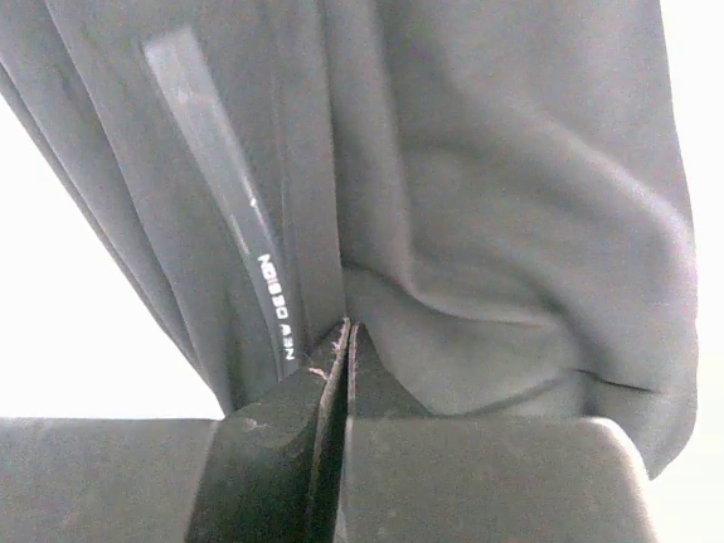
the grey-black cloth located at [497, 185] camera range = 15.6 cm
the point at [208, 252] depth (from camera) = 15.2 cm
the point at [88, 142] depth from viewpoint = 14.1 cm
the point at [524, 541] compared to the point at [254, 136], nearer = The point at [524, 541]
camera-to-point at [47, 88] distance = 13.5 cm
estimated depth of the point at [554, 37] = 14.2 cm
